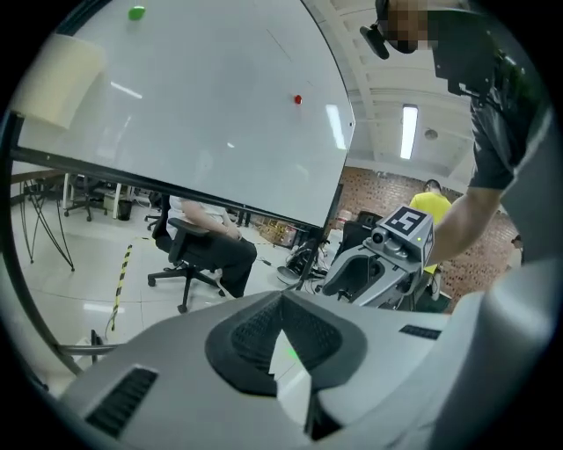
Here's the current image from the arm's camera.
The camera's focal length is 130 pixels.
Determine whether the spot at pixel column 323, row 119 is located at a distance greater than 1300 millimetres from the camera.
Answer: no
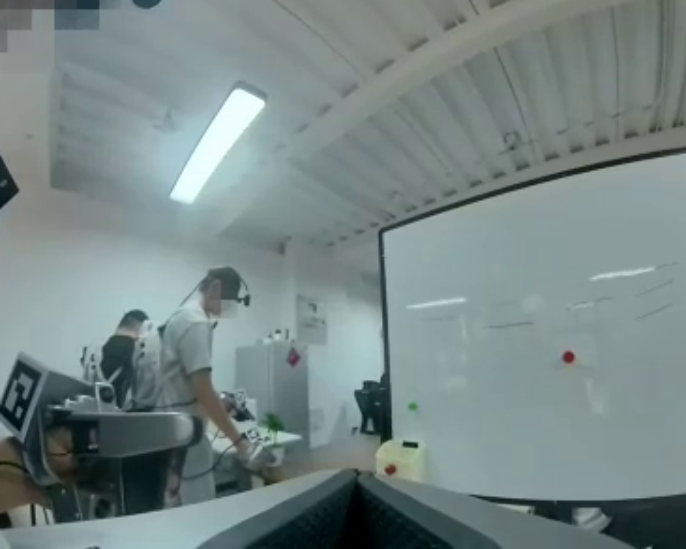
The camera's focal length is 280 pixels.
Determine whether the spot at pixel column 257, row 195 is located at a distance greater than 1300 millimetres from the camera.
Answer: yes
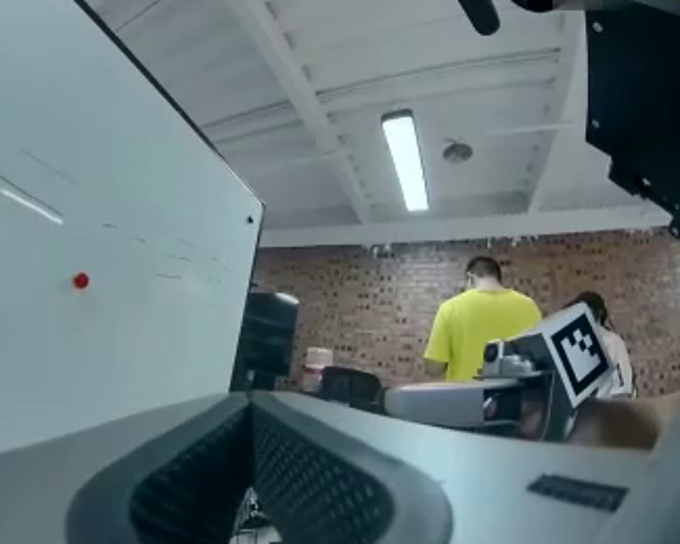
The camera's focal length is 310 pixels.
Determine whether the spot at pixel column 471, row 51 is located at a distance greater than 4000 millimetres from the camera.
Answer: no
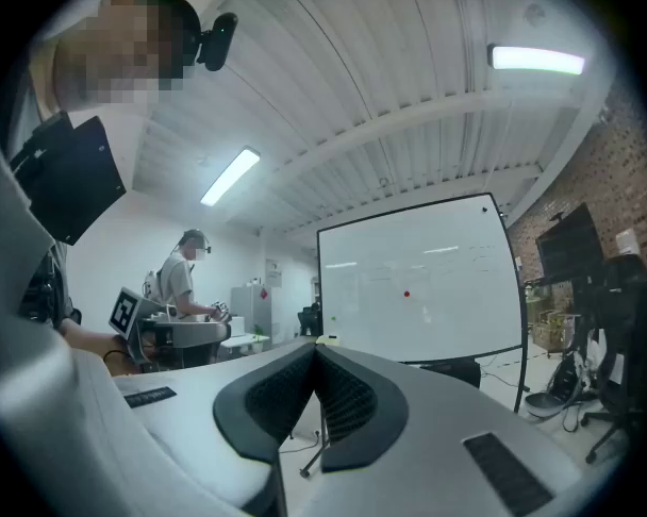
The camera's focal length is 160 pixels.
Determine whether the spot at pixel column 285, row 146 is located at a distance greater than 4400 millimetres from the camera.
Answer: no
